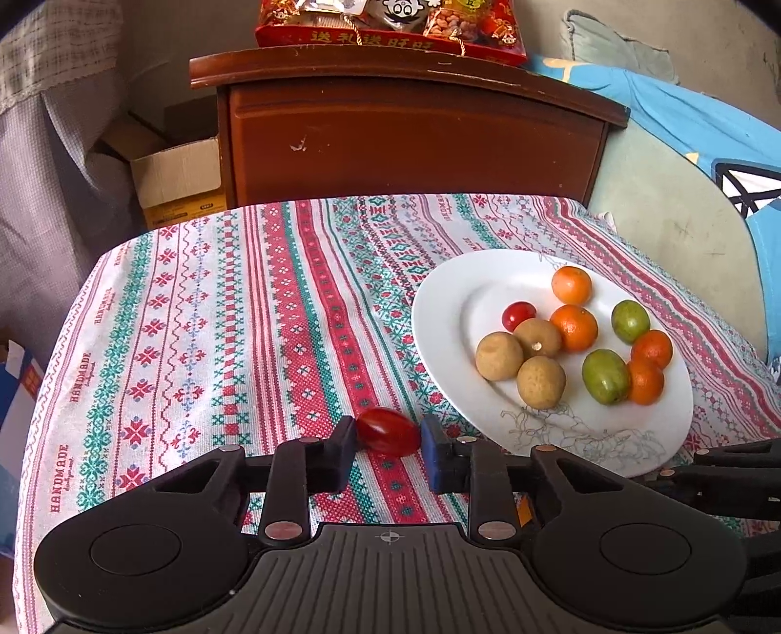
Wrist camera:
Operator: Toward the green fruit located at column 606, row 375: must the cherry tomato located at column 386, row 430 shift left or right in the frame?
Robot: right
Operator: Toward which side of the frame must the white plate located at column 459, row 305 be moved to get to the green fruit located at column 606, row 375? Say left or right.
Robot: right
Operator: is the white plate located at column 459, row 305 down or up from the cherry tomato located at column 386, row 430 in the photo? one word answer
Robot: up
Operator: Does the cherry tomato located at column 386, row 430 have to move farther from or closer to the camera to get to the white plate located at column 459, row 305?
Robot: farther
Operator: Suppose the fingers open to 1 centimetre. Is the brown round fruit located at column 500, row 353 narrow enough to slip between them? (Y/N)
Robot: N
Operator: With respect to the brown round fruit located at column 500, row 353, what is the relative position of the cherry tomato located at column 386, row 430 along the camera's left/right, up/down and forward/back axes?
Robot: left by 5.8 centimetres; down by 3.2 centimetres; back by 2.4 centimetres
